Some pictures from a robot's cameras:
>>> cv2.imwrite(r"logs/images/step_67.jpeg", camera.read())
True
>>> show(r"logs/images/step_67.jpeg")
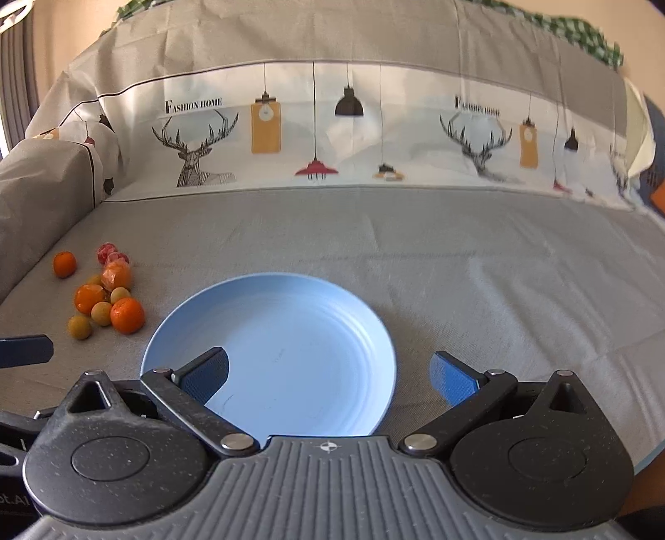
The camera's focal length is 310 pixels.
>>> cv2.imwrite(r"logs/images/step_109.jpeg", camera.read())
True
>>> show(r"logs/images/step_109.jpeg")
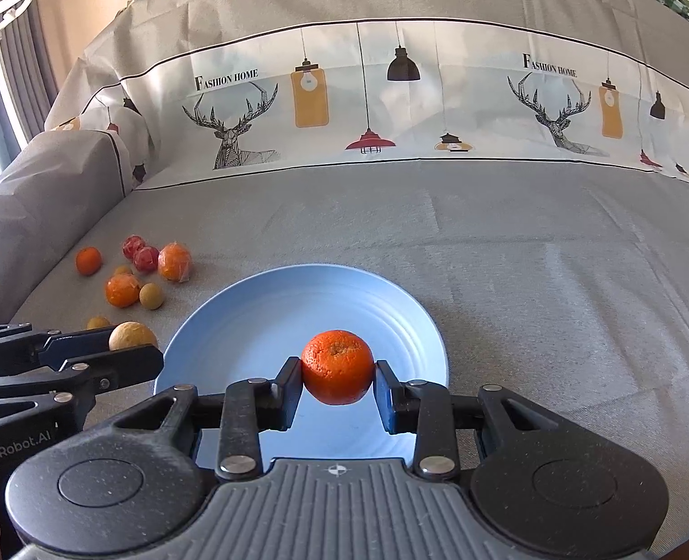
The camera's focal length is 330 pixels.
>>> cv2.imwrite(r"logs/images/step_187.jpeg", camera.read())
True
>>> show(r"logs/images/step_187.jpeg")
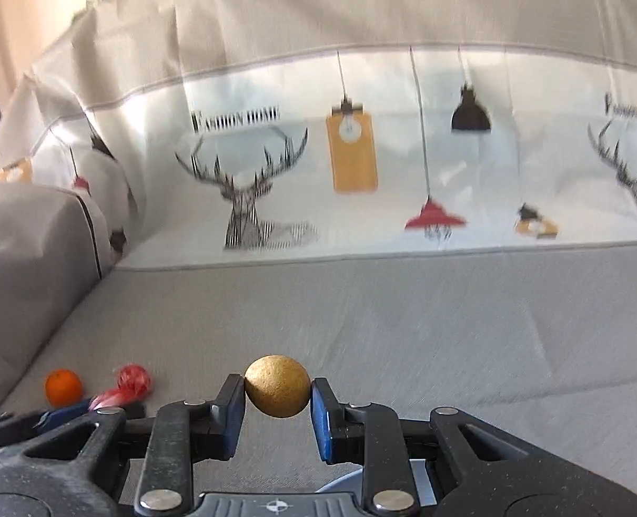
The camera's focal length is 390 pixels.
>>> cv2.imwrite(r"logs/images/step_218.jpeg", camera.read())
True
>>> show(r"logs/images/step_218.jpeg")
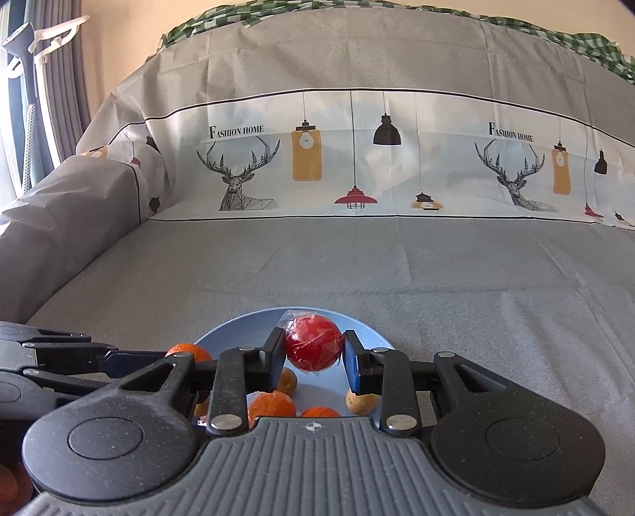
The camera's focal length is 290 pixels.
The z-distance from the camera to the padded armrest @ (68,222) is 0.353 meters.
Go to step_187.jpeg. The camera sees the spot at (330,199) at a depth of 0.539 meters.
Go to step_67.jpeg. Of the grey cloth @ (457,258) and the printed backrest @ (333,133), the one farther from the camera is the printed backrest.
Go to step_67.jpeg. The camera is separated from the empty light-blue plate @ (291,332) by 0.278 meters.
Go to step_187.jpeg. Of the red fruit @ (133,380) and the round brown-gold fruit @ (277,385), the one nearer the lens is the round brown-gold fruit.
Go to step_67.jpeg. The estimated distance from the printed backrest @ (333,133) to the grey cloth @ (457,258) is 0.372 meters.
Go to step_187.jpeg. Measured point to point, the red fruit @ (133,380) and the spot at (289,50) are 0.448 meters apart.
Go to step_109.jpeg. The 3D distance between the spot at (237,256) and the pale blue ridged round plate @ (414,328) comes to 0.213 meters.
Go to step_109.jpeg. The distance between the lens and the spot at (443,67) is 0.499 meters.
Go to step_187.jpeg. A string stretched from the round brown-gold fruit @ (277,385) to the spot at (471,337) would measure 0.262 meters.
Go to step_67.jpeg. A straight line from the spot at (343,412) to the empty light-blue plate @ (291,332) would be 0.091 meters long.
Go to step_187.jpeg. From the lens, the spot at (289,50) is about 0.487 meters away.
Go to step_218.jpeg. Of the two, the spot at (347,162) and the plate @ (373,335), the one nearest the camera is the plate @ (373,335).
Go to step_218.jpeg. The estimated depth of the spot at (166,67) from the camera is 0.552 meters.
